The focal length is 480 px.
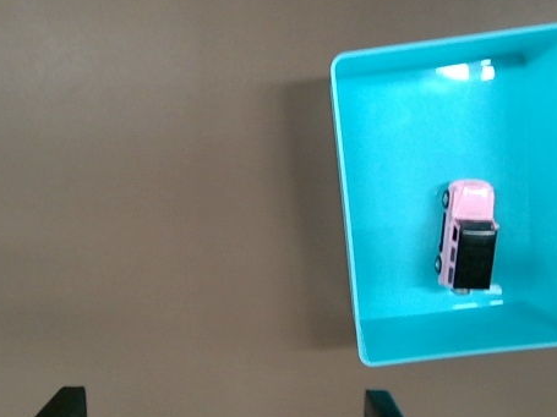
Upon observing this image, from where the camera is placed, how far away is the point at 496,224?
1.758 ft

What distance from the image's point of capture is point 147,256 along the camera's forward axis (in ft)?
1.920

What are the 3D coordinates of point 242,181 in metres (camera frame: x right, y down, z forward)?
(-0.043, -0.032, 0.572)

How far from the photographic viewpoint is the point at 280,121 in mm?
562

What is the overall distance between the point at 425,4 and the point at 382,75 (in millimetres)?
89

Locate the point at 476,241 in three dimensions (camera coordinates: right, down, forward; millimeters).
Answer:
(219, 37, 530)

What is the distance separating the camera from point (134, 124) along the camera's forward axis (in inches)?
22.09

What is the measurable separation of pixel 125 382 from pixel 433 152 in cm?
48.9

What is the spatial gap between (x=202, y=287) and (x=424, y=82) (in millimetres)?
361

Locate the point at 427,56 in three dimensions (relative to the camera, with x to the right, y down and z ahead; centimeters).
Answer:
(15.3, -15.5, 49.7)

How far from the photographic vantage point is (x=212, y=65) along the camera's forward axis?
1.811 ft

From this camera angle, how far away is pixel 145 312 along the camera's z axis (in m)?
0.596

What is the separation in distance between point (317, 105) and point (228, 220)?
0.173 meters

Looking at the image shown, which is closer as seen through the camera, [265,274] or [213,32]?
[213,32]

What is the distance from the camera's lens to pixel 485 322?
56.0cm

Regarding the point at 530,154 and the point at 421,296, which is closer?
the point at 530,154

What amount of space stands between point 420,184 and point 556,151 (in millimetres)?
142

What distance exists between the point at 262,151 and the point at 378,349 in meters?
0.262

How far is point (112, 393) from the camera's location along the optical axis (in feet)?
2.011

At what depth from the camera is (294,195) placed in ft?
1.886
